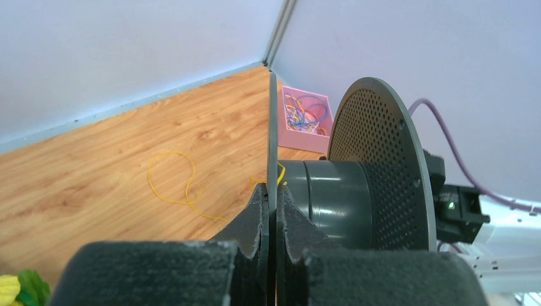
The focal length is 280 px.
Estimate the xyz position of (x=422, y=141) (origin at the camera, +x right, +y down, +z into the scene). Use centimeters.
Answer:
(41.5, -3.9, 77.7)

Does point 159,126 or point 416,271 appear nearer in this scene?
point 416,271

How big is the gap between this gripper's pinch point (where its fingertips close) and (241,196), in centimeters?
49.4

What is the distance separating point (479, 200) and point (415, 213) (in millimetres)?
357

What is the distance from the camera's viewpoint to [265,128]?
785mm

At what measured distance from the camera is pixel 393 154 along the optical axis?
14.3 centimetres

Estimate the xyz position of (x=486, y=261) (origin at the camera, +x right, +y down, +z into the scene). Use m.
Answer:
(0.335, 0.168, 0.433)

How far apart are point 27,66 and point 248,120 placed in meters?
0.472

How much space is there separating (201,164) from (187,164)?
0.103 ft

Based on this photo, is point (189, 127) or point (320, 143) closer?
point (189, 127)

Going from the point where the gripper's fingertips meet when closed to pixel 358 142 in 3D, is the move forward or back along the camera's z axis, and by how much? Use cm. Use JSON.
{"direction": "forward", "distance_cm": 3.6}

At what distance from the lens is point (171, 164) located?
24.34 inches

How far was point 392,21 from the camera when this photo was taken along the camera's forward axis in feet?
2.269

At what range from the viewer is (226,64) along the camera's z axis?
0.860m

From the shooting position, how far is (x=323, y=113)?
84.5cm

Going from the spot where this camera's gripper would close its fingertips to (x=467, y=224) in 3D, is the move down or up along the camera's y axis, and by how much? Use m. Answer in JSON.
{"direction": "down", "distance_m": 0.077}

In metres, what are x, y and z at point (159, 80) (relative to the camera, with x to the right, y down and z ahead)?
(-0.300, -0.195, 0.711)

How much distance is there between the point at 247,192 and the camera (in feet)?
2.109

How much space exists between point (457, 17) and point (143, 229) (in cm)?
79.6

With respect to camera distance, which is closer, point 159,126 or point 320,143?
point 159,126

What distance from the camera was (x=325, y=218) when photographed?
0.535ft

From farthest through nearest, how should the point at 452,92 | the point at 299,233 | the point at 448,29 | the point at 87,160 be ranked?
the point at 452,92
the point at 448,29
the point at 87,160
the point at 299,233

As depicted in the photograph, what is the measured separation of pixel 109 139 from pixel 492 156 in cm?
90.7

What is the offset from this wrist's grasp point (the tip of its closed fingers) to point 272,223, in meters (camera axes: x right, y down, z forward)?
(0.000, 0.006, -0.052)

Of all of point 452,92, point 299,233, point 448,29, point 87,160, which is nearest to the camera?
point 299,233

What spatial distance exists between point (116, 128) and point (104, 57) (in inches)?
6.13

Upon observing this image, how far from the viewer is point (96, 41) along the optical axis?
20.49 inches
